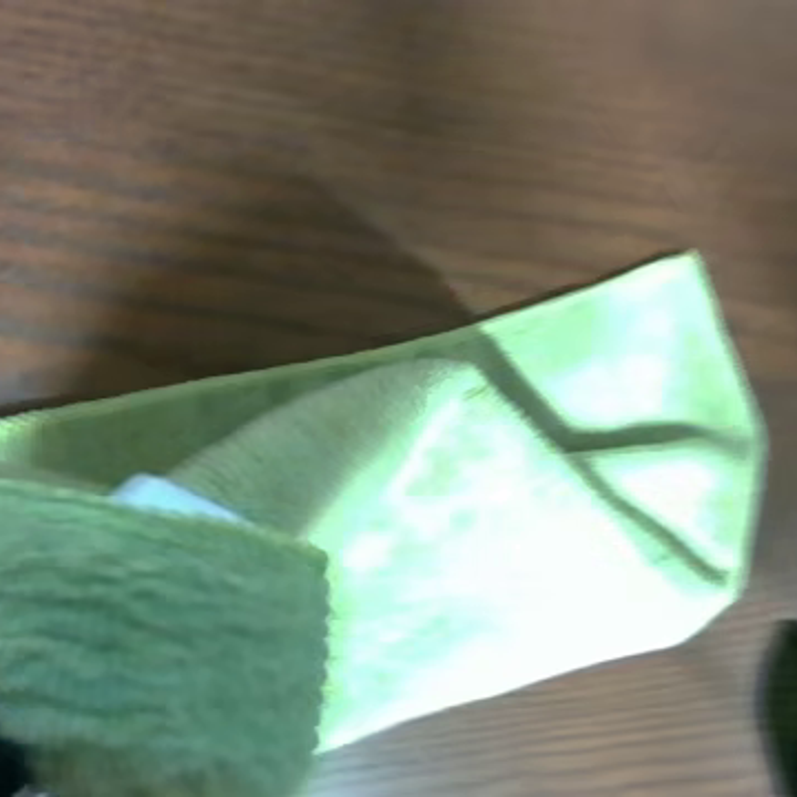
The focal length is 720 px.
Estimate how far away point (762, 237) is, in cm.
29.8
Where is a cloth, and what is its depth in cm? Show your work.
Position in the image: (481, 483)
Edges: (260, 373), (350, 743)
Apparent size = √((350 - 260)² + (743 - 373)²) = 381 px
Physical size ≈ 12.4 cm
Depth = focal length × physical size / apparent size = 720 × 12.4 / 381 = 23.4 cm
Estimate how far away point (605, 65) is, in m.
0.28
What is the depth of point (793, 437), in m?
0.30
